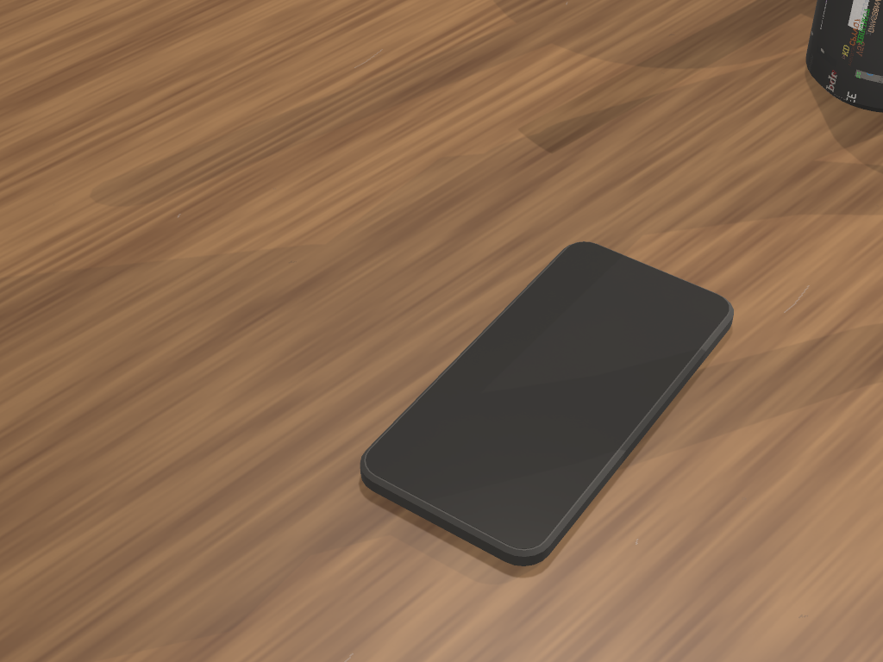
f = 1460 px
Query: Give an estimate of the distance between the phone at (547, 402) and the surface at (671, 654). I need it in cm. Use a full sentence.
Result: In the real scene, the phone at (547, 402) and the surface at (671, 654) are separated by 10.9 centimetres, point to point.
Query: Please give distance of the surface at (804, 249) from the surface at (812, 90). I need it in cm. Use a full sentence.
Result: Between the surface at (804, 249) and the surface at (812, 90), the distance is 12.1 centimetres.
Query: Check whether the distance from the camera to the surface at (804, 249) is below 30 centimetres.
Result: No
